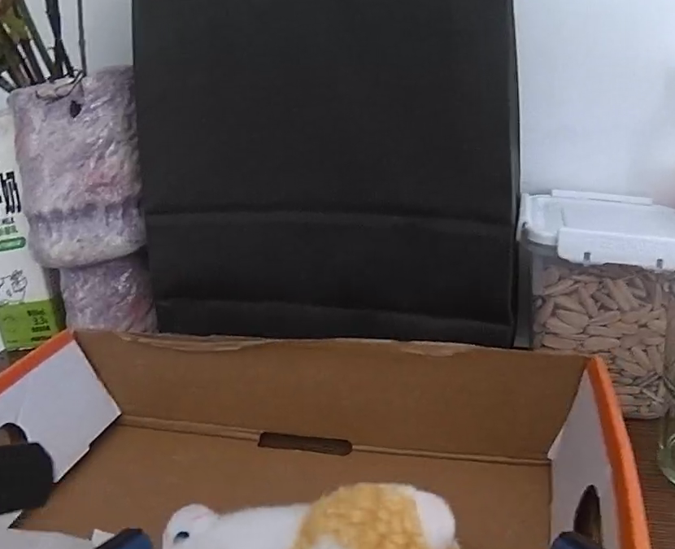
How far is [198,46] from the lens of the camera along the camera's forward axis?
37.1 centimetres

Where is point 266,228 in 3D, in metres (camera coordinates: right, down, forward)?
(-0.046, -0.031, 0.393)

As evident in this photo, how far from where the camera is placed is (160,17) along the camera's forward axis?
0.37m

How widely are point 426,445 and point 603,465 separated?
0.13 meters

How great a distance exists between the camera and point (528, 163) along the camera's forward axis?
0.43 m

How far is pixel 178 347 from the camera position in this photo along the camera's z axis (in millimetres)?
358

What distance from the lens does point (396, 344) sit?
0.32m

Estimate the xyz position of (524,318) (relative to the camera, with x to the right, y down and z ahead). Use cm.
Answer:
(11.8, 2.6, 37.2)

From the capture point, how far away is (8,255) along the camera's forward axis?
0.50 m

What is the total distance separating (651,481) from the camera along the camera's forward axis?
294 millimetres

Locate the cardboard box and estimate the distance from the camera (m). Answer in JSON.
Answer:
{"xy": [351, 389], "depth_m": 0.335}

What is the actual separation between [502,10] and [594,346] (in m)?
0.20

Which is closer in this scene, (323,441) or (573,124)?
(323,441)

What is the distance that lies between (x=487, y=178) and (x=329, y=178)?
0.10 meters

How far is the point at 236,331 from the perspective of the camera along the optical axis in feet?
1.39

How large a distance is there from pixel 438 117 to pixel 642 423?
228 mm

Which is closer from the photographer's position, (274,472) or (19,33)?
(274,472)
